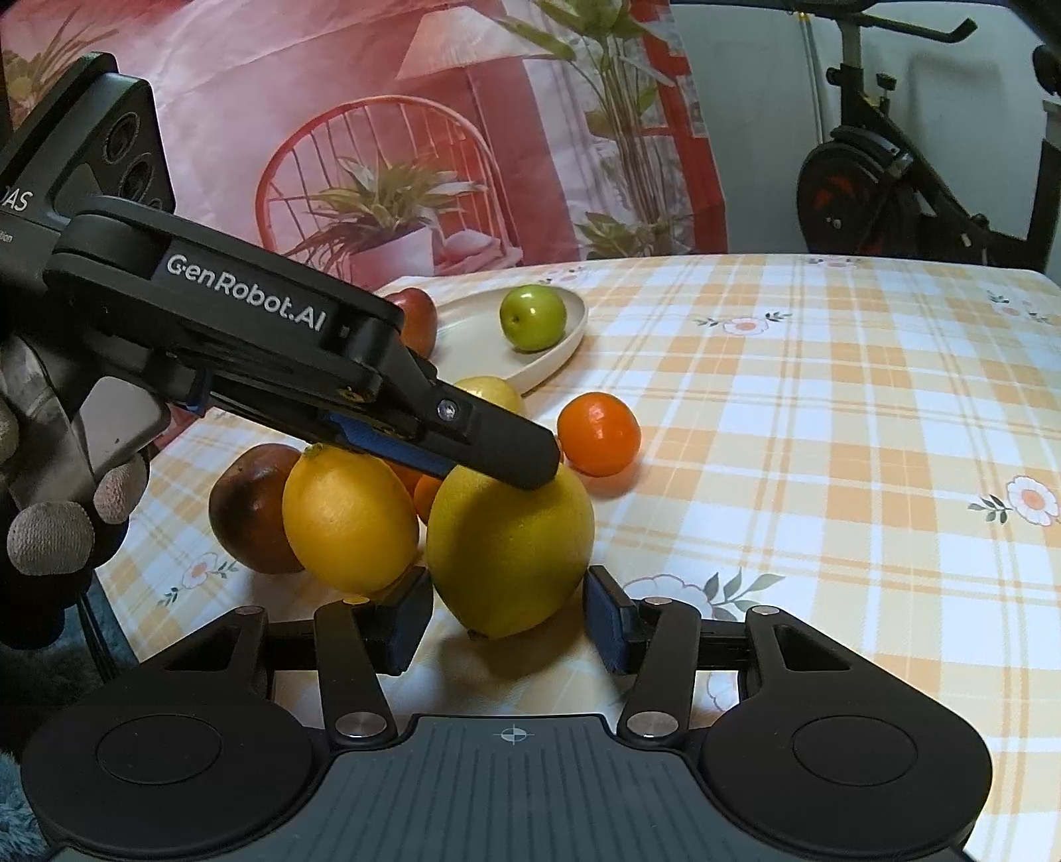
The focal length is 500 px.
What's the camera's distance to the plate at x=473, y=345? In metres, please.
0.377 m

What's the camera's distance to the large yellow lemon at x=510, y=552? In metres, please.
0.137 m

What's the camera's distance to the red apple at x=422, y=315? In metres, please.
0.356 m

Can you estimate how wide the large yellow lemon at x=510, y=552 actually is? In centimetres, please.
5.0 cm

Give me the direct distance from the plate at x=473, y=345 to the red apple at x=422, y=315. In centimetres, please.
4.7 cm

